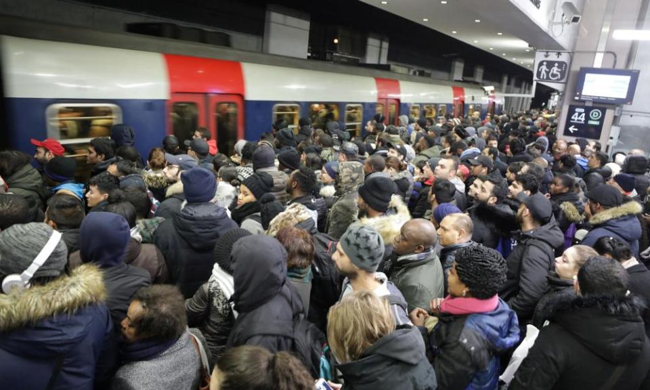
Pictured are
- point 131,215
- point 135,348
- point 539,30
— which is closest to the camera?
point 135,348

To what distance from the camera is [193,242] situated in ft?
8.90

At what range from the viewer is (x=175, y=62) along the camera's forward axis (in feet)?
20.5

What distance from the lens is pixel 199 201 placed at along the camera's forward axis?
2850 mm

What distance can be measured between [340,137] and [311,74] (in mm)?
2151

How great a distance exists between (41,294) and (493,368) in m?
2.05

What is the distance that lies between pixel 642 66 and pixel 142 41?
451 inches

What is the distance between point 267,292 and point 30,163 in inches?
153

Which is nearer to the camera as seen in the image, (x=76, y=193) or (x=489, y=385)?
(x=489, y=385)

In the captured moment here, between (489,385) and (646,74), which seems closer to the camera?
(489,385)

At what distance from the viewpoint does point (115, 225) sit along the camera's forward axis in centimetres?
202

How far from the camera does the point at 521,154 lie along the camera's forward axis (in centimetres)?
624

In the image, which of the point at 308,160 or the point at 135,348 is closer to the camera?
the point at 135,348

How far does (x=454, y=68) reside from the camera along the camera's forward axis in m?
31.1

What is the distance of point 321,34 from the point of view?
58.5 feet

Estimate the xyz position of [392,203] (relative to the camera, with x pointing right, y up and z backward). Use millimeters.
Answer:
(595, -75, -3529)

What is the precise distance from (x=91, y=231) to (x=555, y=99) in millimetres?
43803

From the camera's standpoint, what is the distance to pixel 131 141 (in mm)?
5316

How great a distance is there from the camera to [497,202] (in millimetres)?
3791

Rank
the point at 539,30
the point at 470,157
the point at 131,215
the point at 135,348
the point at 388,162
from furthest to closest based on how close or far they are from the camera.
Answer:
the point at 539,30, the point at 470,157, the point at 388,162, the point at 131,215, the point at 135,348

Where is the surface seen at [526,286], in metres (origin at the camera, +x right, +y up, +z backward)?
(1.35, -0.62, -2.69)

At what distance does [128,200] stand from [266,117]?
16.2 feet

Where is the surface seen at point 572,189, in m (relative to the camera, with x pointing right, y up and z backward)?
(2.77, 0.06, -4.48)
